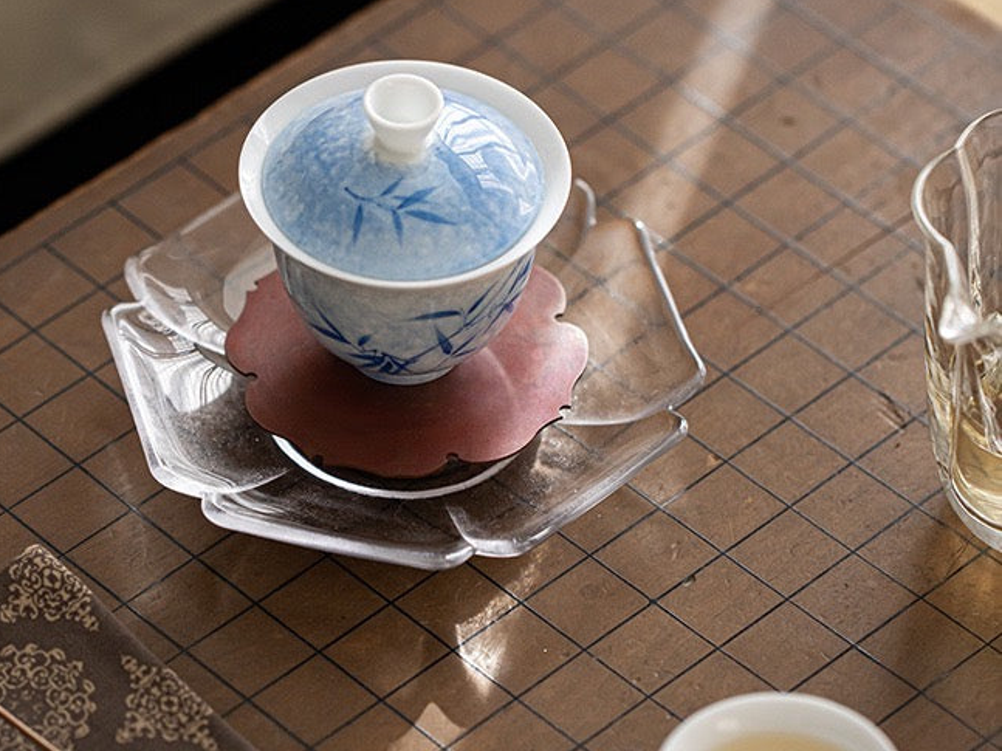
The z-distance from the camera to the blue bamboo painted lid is 32.0 in.
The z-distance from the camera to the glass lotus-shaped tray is 34.0 in.
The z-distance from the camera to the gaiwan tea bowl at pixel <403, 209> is 32.0 in.
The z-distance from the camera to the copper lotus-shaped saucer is 34.2 in.
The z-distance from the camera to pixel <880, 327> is 36.1 in.
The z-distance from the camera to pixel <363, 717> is 32.6 in.
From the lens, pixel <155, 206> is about 37.4 in away.
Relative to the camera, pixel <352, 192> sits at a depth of 32.1 in.
